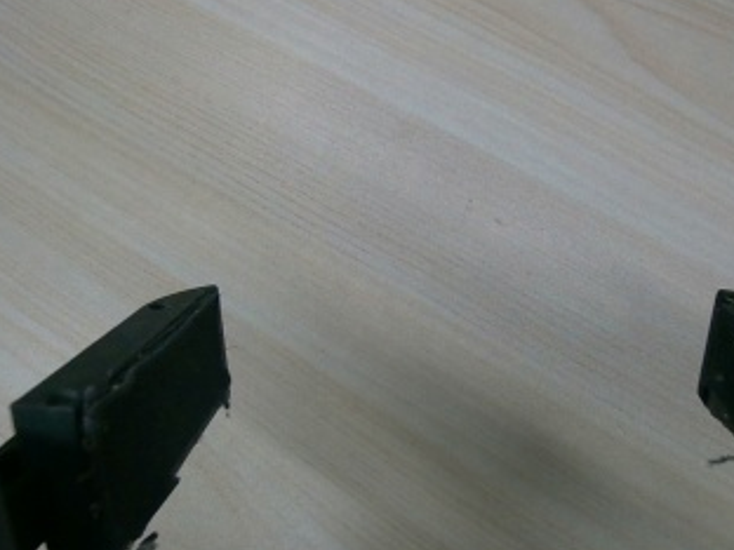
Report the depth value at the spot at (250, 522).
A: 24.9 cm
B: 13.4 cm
B: 13.4 cm

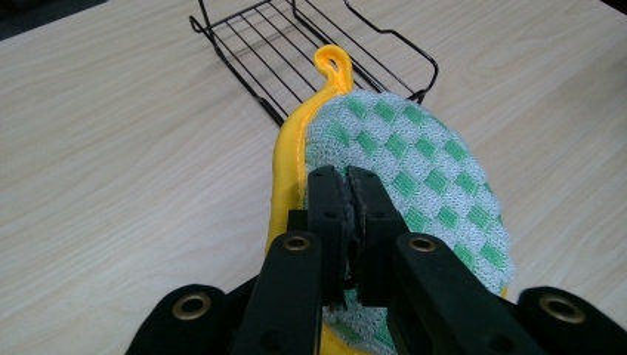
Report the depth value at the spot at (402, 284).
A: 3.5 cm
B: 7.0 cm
B: 7.0 cm

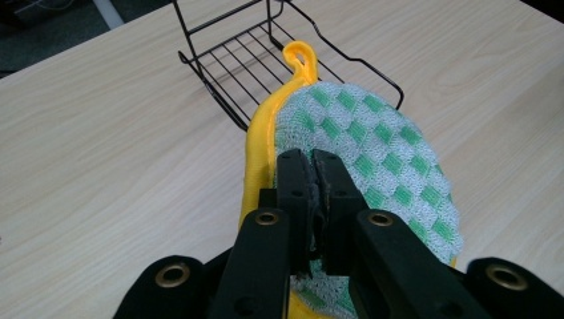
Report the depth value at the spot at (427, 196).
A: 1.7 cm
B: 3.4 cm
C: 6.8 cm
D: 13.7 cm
D: 13.7 cm

